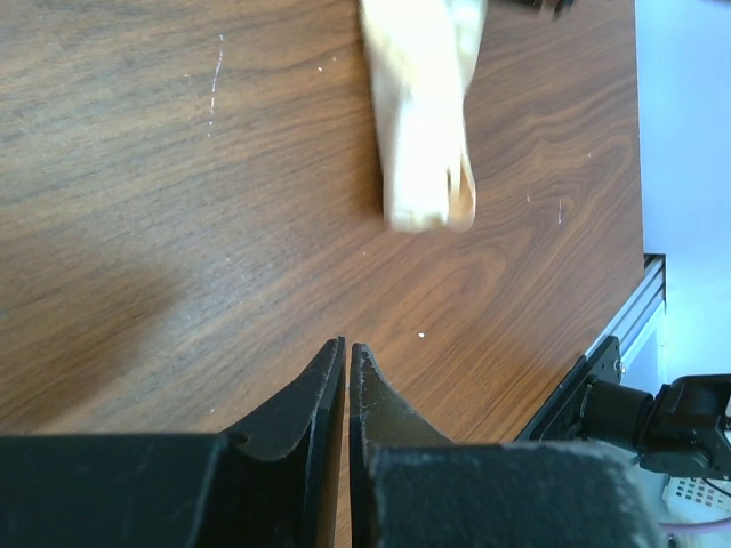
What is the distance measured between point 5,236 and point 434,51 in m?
0.206

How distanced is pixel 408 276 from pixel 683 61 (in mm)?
497

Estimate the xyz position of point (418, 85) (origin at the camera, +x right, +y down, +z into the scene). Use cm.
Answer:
(2.4, -10.0, 23.0)

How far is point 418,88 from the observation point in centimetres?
23.0

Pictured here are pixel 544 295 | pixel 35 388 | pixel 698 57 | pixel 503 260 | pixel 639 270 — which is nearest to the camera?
pixel 35 388

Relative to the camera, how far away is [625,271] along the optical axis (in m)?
0.559

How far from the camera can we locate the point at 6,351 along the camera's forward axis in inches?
6.03

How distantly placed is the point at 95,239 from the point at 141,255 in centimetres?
1.7

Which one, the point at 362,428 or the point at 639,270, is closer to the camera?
the point at 362,428

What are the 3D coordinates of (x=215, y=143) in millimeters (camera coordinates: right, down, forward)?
(-69, -59, 195)

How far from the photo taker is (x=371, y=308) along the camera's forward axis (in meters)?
0.269

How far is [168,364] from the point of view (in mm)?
191

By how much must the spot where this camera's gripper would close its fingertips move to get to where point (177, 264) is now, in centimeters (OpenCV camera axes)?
(-7.5, -3.0, 4.1)

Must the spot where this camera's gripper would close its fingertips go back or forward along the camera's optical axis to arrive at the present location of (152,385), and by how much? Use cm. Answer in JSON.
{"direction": "forward", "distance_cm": 3.9}

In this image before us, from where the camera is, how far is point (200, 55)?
0.187 meters

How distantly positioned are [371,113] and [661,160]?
0.514 metres

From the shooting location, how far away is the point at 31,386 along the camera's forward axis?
0.159 meters

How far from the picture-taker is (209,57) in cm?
18.9

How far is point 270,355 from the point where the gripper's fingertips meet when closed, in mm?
89

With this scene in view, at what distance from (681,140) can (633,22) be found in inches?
6.57

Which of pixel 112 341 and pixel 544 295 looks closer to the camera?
pixel 112 341

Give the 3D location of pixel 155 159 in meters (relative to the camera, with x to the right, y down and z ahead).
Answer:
(-0.088, -0.048, 0.179)

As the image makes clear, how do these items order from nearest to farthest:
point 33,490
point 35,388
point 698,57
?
point 33,490, point 35,388, point 698,57

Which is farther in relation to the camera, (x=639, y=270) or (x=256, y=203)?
(x=639, y=270)

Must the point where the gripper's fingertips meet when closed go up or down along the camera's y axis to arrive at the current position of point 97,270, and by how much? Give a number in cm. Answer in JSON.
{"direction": "up", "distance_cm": 2.7}

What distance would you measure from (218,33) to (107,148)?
7.0 cm

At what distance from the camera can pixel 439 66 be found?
23.2 centimetres
